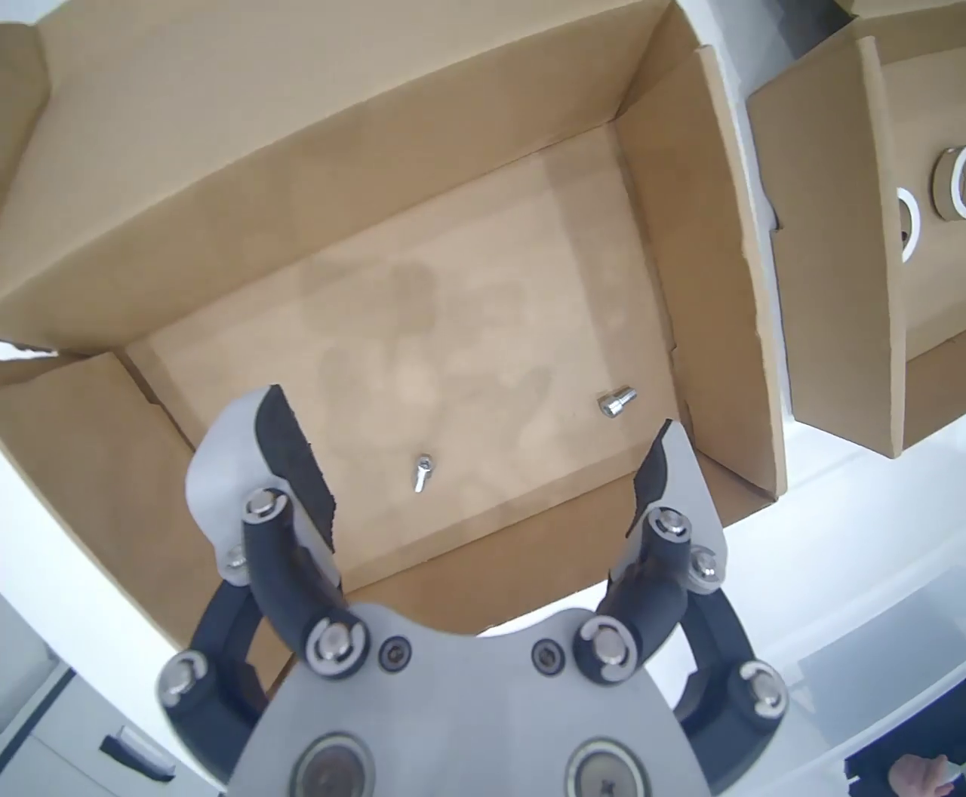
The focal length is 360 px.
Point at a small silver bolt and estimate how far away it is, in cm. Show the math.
Pixel: (612, 405)
Opposite edges: (601, 410), (636, 392)
Apparent span = sqrt((636 - 601)**2 + (410 - 392)**2) = 39 px
Actual span ~ 2.5 cm
Depth = focal length * actual span / apparent span = 360 * 2.5 / 39 = 23.1 cm
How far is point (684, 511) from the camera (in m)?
0.09
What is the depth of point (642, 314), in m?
0.21
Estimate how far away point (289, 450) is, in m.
0.10
